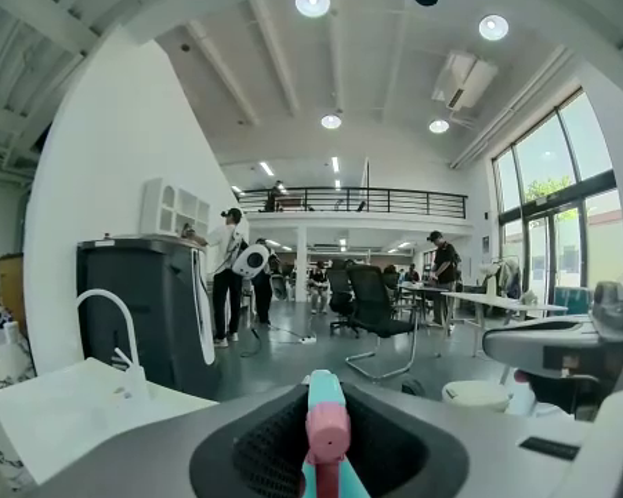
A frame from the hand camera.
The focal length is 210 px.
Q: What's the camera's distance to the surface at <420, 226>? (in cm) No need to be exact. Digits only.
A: 497
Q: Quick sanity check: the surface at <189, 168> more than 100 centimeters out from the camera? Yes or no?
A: yes
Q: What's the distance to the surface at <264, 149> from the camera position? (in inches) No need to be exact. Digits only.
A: 226
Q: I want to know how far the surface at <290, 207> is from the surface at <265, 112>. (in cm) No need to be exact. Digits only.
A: 277
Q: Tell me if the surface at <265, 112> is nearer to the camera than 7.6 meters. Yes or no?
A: yes
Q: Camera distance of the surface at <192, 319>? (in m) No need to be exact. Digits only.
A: 0.99
